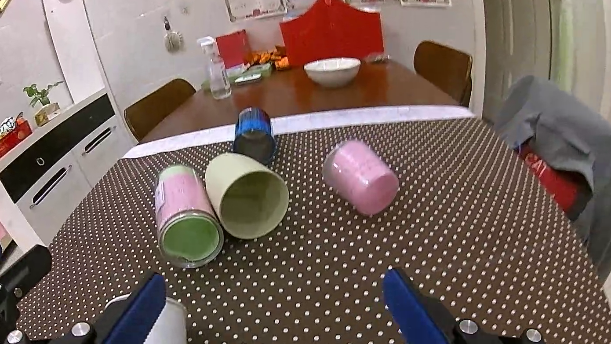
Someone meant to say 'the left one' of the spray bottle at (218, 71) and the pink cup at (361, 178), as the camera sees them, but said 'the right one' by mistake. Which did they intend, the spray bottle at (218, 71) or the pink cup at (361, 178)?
the spray bottle
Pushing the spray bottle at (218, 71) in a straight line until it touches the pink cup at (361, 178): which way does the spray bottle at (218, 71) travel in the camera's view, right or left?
right
